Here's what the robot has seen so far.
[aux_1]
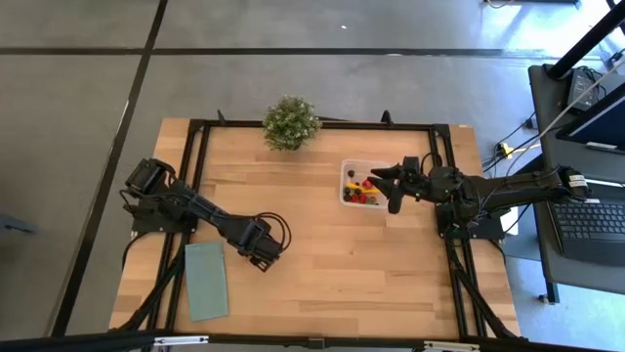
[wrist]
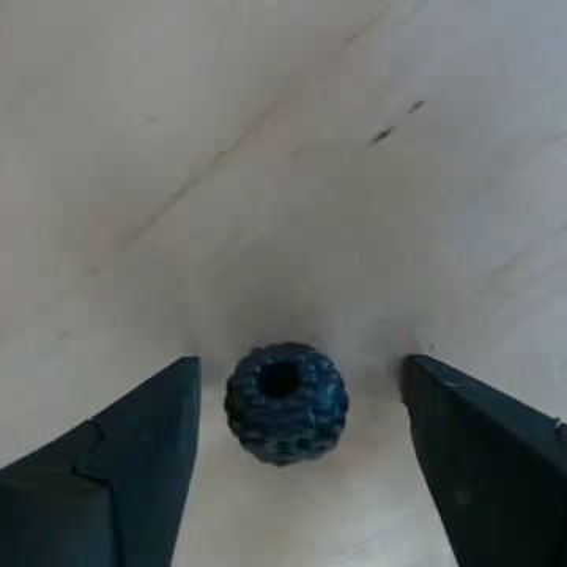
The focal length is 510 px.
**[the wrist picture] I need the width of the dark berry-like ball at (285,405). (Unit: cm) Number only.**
2.4

